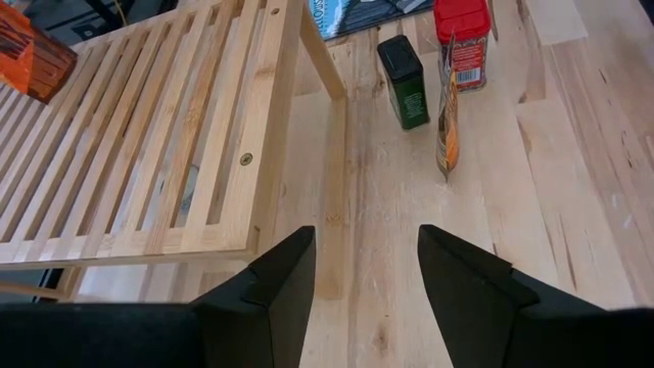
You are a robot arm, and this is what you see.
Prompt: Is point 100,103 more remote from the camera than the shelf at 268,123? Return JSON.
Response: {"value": true}

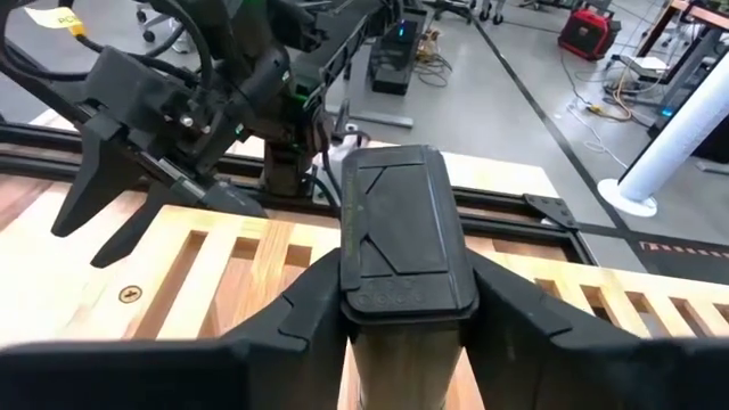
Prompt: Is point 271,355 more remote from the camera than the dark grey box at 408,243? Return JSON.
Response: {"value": false}

